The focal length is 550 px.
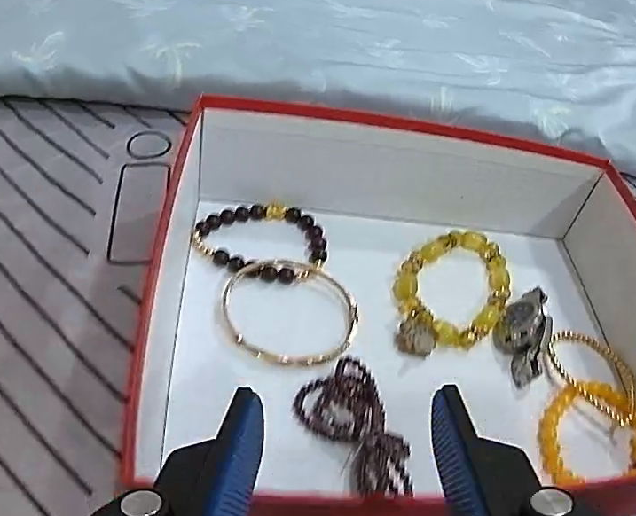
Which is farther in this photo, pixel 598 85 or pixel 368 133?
pixel 598 85

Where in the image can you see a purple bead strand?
(352, 427)

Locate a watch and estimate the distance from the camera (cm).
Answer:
(523,339), 24.7 cm

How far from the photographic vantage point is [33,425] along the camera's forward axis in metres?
0.186

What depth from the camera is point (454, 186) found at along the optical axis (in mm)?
289

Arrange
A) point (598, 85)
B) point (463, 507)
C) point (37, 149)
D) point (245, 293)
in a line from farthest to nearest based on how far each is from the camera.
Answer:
1. point (598, 85)
2. point (37, 149)
3. point (245, 293)
4. point (463, 507)

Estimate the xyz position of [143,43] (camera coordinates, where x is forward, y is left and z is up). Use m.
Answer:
(0.325, 0.115, 0.139)

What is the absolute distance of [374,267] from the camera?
0.276m

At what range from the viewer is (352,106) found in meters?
0.334

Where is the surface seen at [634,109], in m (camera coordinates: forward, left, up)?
(0.423, -0.286, 0.136)

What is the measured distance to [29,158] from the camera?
0.288 metres

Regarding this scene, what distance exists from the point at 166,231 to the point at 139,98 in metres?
0.170

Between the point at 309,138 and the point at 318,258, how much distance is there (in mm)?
59

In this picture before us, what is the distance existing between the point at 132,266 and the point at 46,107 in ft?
0.507

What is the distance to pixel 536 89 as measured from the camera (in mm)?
388

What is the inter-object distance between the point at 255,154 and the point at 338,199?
0.170 feet

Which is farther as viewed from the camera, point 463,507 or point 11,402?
point 11,402

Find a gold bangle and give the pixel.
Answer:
(288, 316)

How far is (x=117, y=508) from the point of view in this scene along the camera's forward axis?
0.076 meters

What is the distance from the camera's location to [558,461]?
21.2 centimetres
